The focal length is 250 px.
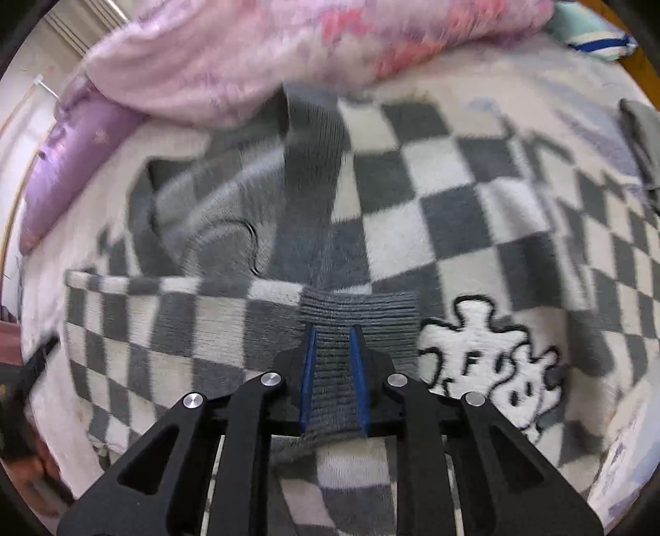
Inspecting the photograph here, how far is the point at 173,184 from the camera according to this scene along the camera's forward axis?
22.8 cm

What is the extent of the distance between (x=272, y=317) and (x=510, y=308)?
0.499 feet

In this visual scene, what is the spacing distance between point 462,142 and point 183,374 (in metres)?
0.28

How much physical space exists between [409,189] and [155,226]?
0.24 meters

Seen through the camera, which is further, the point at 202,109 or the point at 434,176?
the point at 202,109

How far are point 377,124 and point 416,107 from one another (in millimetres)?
49

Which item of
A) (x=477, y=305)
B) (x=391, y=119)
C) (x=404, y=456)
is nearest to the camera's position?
(x=404, y=456)

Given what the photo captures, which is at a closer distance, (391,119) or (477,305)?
(477,305)

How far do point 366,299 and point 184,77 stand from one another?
0.36m

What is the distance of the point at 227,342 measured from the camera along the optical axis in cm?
15.2

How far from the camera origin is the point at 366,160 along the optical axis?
0.19 meters

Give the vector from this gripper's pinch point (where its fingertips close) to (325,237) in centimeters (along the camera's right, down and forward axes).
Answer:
(-0.5, -5.9, 4.9)

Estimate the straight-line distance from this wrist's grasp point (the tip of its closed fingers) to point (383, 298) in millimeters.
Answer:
44

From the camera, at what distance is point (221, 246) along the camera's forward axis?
198mm

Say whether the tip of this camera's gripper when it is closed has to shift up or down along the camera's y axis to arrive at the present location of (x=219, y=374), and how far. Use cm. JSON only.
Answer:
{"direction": "down", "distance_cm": 3.3}

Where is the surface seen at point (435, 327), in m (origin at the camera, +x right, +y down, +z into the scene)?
(0.064, 0.035, 0.144)

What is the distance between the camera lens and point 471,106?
0.621 feet

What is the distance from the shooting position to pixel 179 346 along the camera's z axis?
0.521ft

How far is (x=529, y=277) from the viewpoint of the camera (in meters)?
0.13

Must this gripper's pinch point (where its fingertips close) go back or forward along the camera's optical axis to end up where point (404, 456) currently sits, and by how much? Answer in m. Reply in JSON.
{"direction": "back", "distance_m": 0.078}

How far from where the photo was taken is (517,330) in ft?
0.42

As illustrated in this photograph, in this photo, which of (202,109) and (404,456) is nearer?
(404,456)

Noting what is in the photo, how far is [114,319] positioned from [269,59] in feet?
1.00

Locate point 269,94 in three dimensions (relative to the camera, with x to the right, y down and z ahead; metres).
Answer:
(-0.060, -0.175, 0.206)

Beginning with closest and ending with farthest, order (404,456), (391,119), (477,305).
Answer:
(404,456), (477,305), (391,119)

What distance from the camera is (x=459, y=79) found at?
200mm

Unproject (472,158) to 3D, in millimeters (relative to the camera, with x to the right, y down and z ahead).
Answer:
(112, -87, 165)
